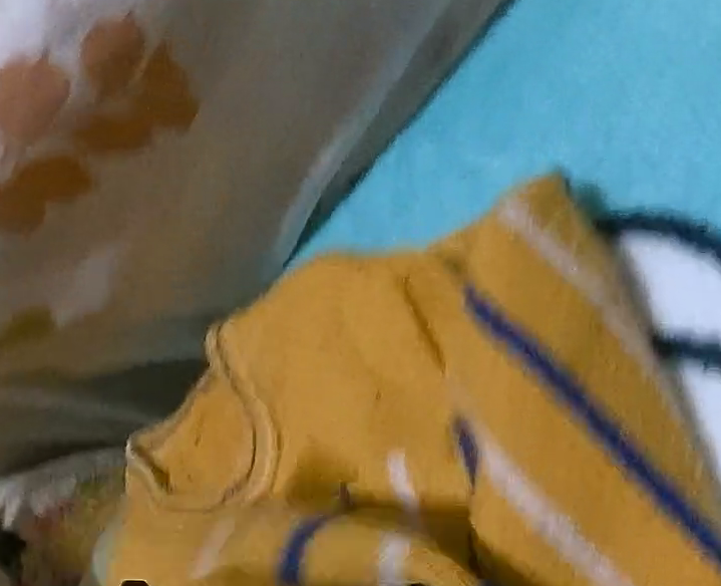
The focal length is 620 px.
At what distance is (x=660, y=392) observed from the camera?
0.12m

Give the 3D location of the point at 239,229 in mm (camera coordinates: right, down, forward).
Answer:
(-46, -25, 237)

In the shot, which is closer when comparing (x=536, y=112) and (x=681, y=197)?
(x=681, y=197)

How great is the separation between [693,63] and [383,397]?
0.422 ft

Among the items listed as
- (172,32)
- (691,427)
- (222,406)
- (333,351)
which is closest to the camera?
(691,427)

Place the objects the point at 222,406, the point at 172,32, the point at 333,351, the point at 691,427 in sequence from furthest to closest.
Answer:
1. the point at 222,406
2. the point at 333,351
3. the point at 172,32
4. the point at 691,427

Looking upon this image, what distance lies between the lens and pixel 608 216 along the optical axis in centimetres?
14.9

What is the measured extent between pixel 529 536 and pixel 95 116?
0.529 ft

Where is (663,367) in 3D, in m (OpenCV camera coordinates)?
(0.071, 0.014, 0.131)

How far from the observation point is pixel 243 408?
0.24m

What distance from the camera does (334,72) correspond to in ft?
0.63

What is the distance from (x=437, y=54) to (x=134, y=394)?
0.978 feet

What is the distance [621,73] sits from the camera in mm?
149

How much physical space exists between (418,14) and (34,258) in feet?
0.51

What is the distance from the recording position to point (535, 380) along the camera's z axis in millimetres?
124

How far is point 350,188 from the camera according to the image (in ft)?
0.76

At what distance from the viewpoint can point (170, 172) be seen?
19.9cm

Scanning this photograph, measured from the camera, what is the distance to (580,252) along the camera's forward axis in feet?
0.44

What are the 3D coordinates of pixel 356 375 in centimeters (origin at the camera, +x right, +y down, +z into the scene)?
(-0.1, 2.5, 18.7)

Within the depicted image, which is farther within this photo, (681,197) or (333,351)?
(333,351)

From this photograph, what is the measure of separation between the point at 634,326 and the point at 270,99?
0.423ft

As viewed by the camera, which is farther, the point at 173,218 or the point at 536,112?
the point at 173,218
